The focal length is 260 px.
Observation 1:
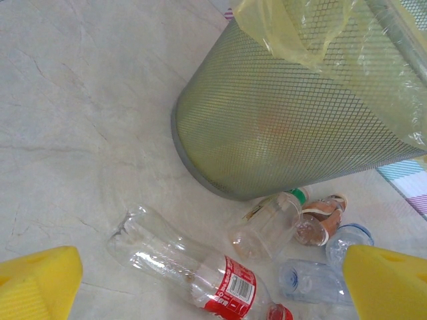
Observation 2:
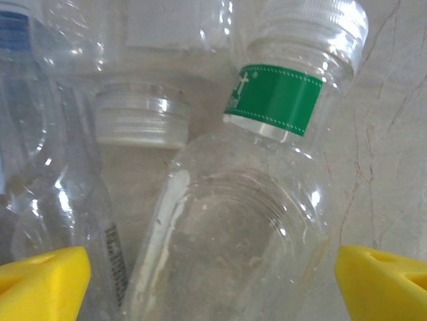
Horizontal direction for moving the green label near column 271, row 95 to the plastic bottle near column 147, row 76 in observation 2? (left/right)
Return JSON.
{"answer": "left"}
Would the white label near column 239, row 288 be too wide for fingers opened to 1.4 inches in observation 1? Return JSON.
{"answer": false}
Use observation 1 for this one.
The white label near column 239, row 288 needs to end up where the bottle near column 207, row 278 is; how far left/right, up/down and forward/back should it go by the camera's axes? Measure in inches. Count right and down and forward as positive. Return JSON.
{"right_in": -1.3, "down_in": -0.3, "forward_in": 0.2}
